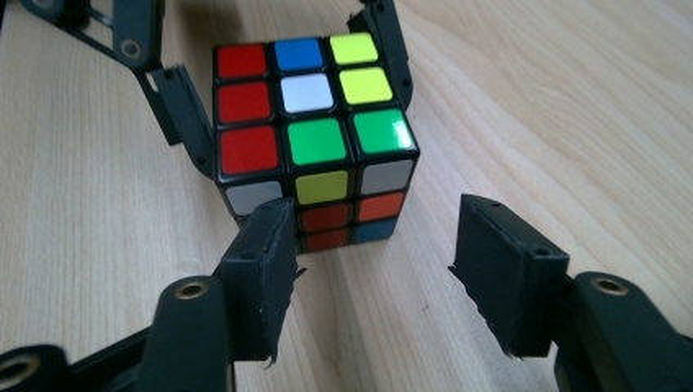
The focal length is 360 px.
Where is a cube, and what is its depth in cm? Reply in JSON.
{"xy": [316, 139], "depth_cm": 8.6}
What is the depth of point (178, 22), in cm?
21.1
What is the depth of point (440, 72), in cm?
20.0
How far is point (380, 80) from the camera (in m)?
0.096
